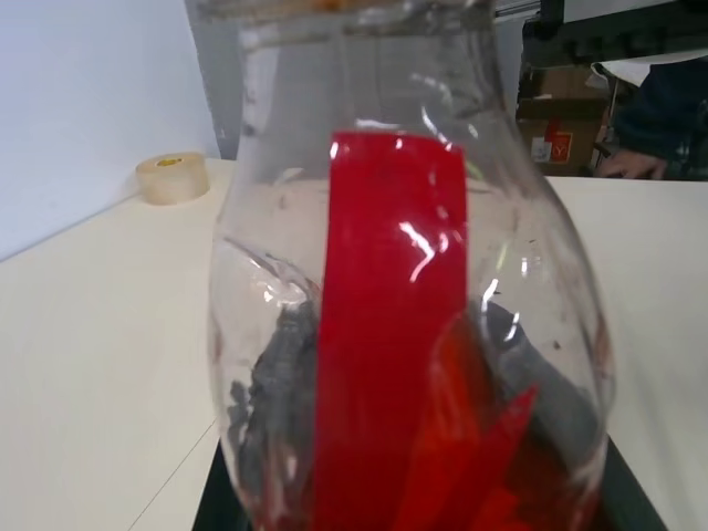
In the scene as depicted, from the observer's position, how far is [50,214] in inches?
23.11

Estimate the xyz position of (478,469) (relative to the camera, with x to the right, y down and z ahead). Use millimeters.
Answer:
(14, 23, 48)

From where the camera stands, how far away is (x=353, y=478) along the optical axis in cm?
5.0

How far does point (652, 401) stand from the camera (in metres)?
0.299

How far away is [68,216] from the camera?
60.9cm

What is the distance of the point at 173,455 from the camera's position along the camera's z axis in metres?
0.285

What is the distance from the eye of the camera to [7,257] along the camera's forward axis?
547 mm

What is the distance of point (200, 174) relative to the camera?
683mm

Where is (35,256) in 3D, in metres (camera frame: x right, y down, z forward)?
(-0.426, -0.015, 0.577)

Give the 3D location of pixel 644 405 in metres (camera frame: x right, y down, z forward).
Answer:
(0.199, 0.095, 0.296)

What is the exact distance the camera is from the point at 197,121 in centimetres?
79.7

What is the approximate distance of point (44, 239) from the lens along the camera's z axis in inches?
23.20
